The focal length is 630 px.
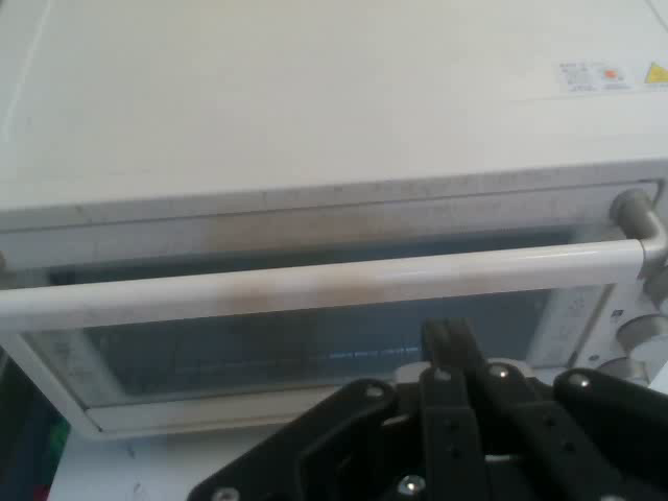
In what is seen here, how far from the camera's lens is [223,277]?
0.32 m

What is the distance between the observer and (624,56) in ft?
1.27

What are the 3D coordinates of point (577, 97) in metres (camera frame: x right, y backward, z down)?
(0.140, -0.367, -0.088)

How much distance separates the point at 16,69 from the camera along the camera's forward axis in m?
0.40

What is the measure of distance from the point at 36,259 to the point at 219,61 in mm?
163

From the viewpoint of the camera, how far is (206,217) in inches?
13.46

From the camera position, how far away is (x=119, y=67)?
0.40m

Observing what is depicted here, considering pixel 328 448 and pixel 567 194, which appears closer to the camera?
pixel 328 448

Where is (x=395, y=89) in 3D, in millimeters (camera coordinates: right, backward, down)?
(36, -378, -96)

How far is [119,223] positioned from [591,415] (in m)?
0.27

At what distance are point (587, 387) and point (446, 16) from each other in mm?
343

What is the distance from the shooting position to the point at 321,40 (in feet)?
1.35

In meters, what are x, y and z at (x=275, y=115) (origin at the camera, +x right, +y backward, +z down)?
(-0.035, -0.367, -0.078)

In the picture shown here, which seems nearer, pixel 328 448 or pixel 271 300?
pixel 328 448

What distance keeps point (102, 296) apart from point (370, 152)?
157 millimetres

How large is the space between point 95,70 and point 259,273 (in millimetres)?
184

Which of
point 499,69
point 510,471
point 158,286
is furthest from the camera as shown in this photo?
point 499,69

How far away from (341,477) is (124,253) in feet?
0.87

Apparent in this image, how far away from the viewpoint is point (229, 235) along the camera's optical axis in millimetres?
352

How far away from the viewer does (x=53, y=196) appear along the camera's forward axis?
0.33 metres

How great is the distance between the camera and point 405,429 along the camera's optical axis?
0.434 feet

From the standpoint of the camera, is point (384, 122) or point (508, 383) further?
point (384, 122)

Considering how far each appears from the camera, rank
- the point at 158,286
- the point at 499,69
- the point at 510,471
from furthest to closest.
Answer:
the point at 499,69
the point at 158,286
the point at 510,471
